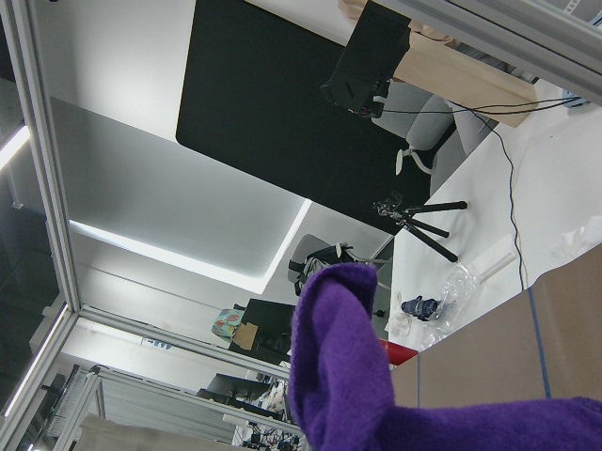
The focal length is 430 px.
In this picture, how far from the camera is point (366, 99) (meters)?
Roughly 1.269 meters
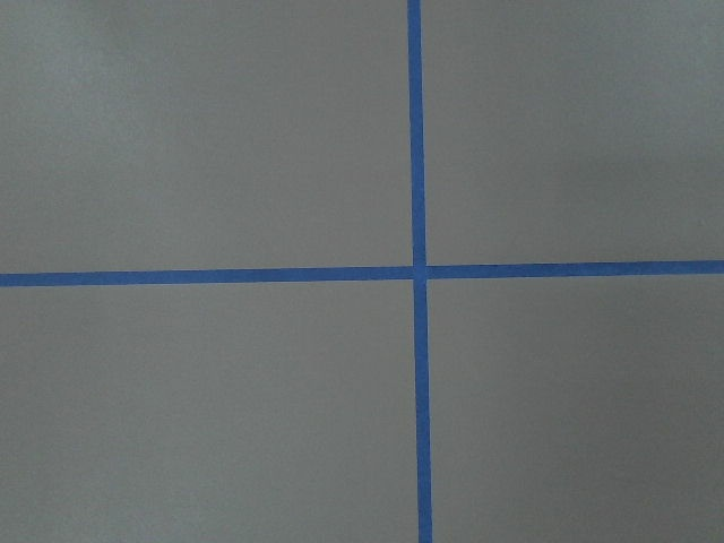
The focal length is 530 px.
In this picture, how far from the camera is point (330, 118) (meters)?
Roughly 0.400 meters
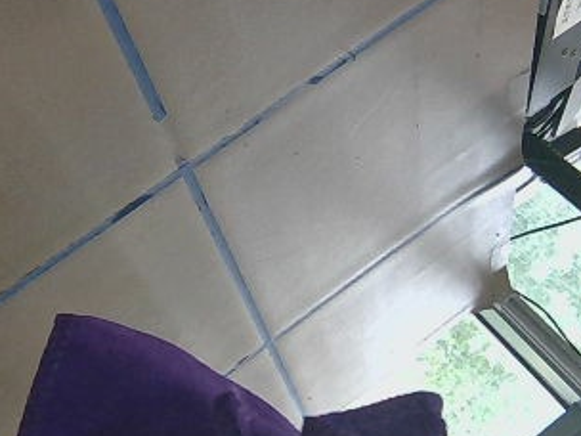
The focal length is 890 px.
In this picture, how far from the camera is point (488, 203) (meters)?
Roughly 1.207 meters
